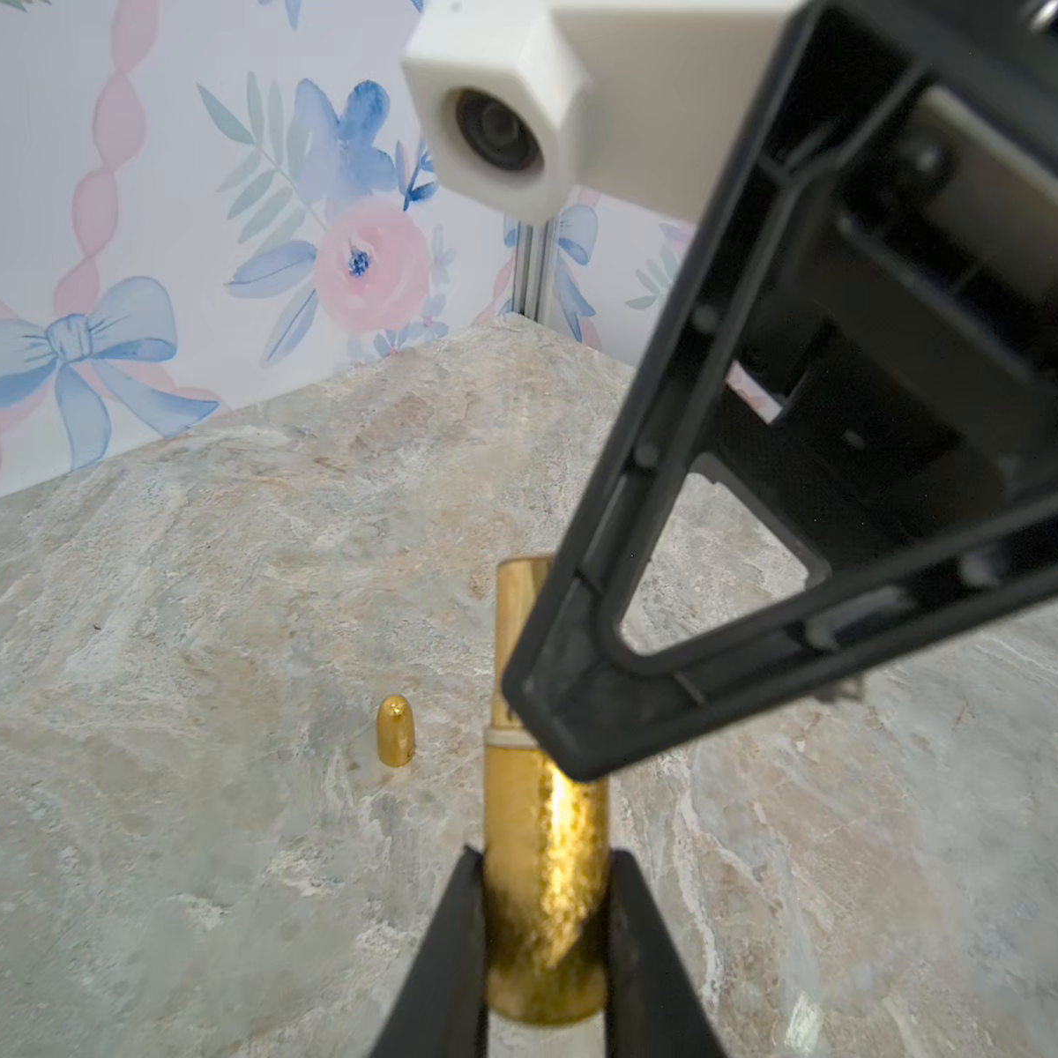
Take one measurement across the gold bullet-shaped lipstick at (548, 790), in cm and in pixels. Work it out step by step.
Real span ≈ 1.7 cm
Edges: (484, 790), (607, 790)
Span in pixels = 607 − 484 = 123 px
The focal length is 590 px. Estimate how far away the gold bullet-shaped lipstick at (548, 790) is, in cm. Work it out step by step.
Distance from the camera = focal length × real span ÷ span in pixels = 590 × 1.7 ÷ 123 = 8.2 cm
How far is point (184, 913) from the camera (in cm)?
24.7
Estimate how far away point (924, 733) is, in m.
0.367
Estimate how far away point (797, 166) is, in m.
0.069
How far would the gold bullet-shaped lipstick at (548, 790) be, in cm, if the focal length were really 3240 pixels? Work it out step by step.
Distance from the camera = focal length × real span ÷ span in pixels = 3240 × 1.7 ÷ 123 = 44.8 cm
